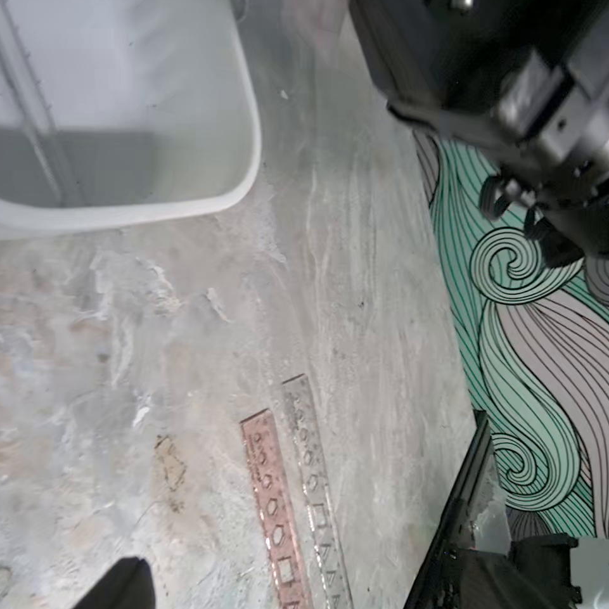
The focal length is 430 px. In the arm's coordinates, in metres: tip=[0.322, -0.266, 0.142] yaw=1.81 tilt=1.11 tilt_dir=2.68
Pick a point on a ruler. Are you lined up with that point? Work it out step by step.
Ruler: pixel (298, 395)
Spot straight below the gripper: (44, 527)
Error right in the image ~ 0.165 m
Error up in the image ~ 0.071 m
Image right, in the arm's axes = (cos(yaw), sin(yaw)) = (cos(1.81), sin(1.81)) = (-0.237, 0.972)
Image up, in the arm's axes = (-sin(yaw), cos(yaw)) = (-0.972, -0.237)
Move = error right * image right + error up * image up = 0.165 * (-0.237, 0.972) + 0.071 * (-0.972, -0.237) = (-0.108, 0.144) m
Target = tip + move = (0.322, -0.266) + (-0.108, 0.144) = (0.214, -0.122) m
Length of the move = sqrt((-0.108)**2 + 0.144**2) = 0.180 m
Lined up (within 0.02 m)? 0.180 >= 0.02, so no
